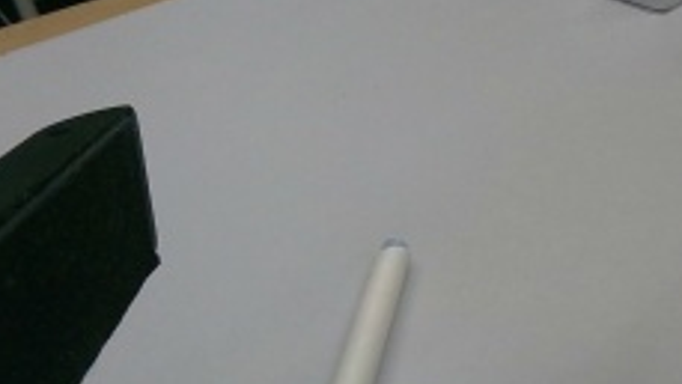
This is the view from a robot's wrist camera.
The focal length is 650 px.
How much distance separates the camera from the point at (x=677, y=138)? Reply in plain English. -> 29.8 cm or so.
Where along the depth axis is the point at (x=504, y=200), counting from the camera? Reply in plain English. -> Roughly 27.8 cm from the viewpoint.
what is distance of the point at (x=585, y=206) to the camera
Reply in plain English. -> 26.9 cm or so.
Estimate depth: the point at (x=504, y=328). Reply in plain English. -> Around 22.7 cm.
